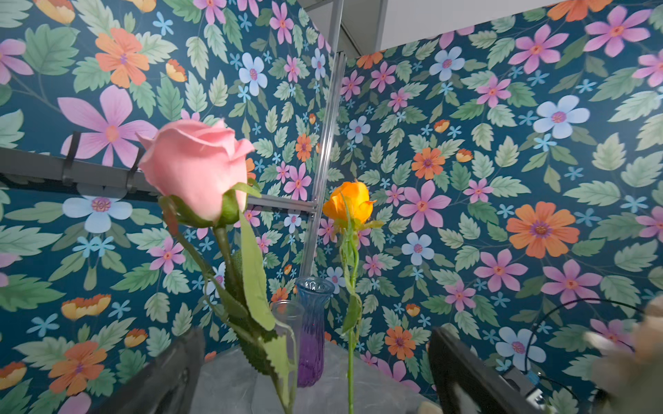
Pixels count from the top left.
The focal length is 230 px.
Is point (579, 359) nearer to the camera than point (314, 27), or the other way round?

Point (579, 359).

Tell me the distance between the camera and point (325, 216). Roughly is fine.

Approx. 878 millimetres.

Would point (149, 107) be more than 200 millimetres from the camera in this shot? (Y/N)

Y.

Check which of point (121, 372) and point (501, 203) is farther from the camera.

Point (501, 203).

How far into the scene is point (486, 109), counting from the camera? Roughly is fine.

Approx. 605 millimetres.

